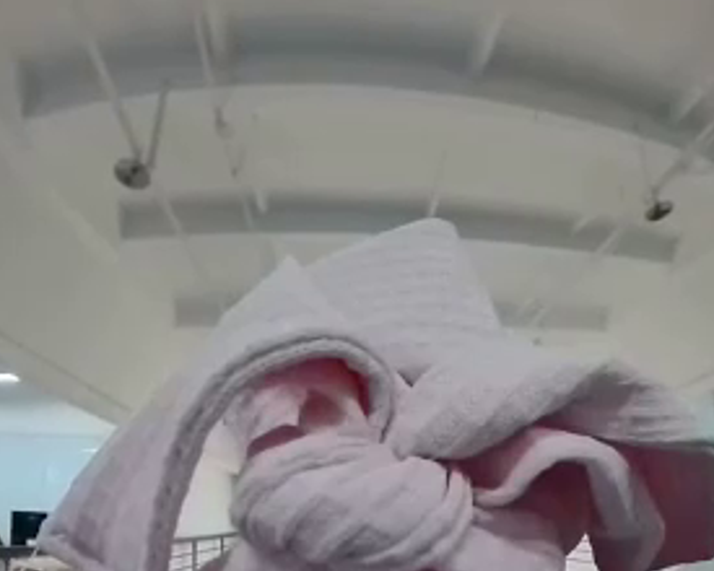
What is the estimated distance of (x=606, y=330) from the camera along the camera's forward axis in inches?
189.19

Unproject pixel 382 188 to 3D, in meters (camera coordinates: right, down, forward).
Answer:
(0.209, -0.828, 3.396)

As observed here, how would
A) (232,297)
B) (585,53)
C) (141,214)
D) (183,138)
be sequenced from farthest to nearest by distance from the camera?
(232,297), (141,214), (183,138), (585,53)

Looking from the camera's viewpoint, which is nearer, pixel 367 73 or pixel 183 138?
pixel 367 73

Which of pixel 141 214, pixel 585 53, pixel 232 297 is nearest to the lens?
pixel 585 53

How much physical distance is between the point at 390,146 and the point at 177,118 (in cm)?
152.1

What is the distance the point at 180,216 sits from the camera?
11.594 feet

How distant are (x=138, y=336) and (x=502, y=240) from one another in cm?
373.7

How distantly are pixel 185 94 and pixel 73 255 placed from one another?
1.69 meters

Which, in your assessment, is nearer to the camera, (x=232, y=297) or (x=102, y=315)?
(x=102, y=315)

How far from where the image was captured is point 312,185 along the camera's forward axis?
339.5cm

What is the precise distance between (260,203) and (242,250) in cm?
67.3

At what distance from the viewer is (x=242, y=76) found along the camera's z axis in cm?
226.3

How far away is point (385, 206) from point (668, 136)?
7.642ft

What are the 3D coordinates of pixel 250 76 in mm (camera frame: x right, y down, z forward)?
(-623, -1219, 2264)

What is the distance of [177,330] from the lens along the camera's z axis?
15.578ft

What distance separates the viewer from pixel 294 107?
8.983 ft

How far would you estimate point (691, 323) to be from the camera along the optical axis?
3440mm

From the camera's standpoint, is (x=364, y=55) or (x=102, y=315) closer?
(x=364, y=55)

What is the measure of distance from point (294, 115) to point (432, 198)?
49.85 inches

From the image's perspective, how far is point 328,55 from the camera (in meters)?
2.31

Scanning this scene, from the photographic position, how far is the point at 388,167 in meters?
3.20

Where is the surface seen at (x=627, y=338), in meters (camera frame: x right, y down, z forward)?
(3.562, 0.560, 4.460)
